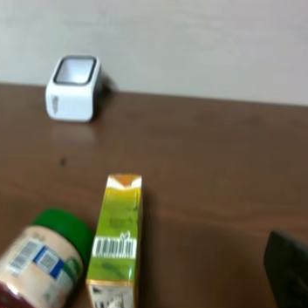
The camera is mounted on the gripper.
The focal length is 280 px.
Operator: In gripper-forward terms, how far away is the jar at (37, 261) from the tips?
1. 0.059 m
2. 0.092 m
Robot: 2
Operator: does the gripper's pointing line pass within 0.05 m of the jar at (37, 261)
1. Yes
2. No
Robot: 2
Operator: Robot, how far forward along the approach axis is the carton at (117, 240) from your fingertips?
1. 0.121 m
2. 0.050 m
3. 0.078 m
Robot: 1
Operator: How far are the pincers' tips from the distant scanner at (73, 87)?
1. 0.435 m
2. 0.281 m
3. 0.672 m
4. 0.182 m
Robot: 1
